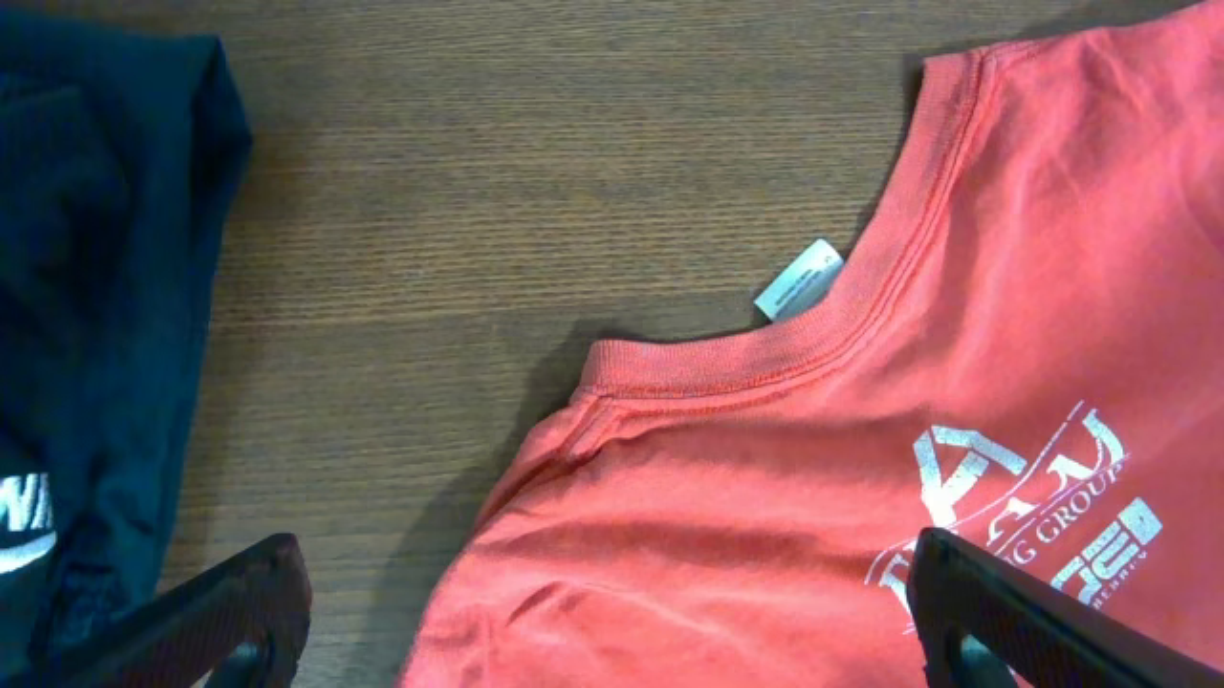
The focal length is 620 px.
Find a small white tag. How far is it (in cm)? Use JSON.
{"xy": [800, 285], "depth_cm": 21.6}
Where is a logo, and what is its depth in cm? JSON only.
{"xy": [31, 526], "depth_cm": 16.0}
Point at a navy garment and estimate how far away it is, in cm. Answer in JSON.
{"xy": [125, 136], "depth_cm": 15.9}
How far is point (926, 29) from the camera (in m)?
0.225
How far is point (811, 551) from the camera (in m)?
0.211
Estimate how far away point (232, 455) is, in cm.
20.1
